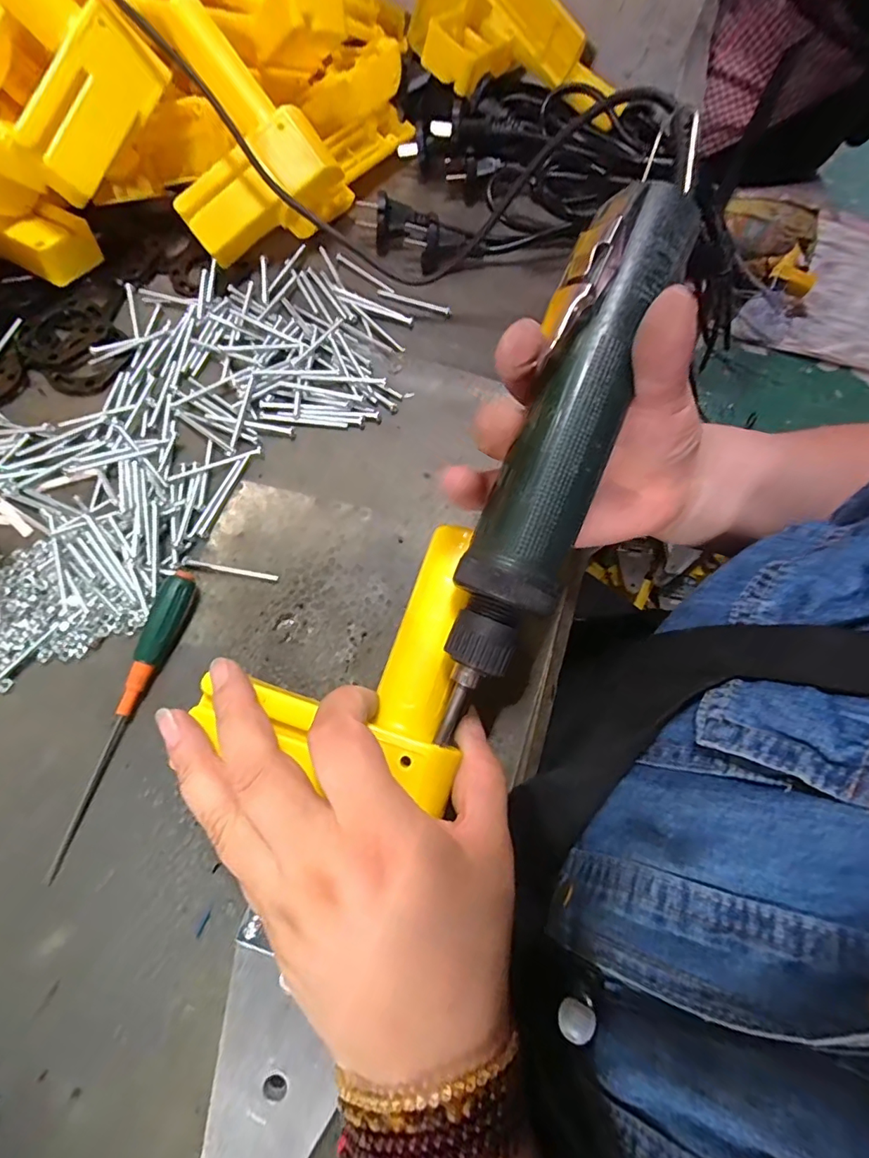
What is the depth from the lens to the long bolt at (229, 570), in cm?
27.7
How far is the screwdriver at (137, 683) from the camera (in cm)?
24.6
